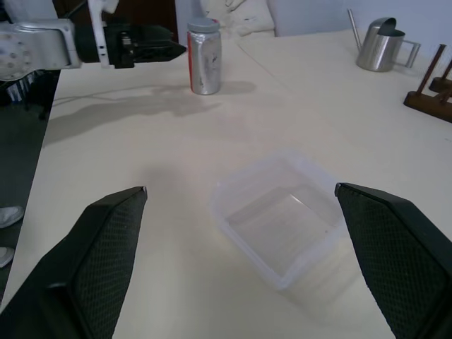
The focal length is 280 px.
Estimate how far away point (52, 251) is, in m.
0.062
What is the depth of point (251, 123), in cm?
39.5
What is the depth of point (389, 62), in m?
0.534
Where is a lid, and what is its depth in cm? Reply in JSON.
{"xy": [200, 25], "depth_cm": 39.6}
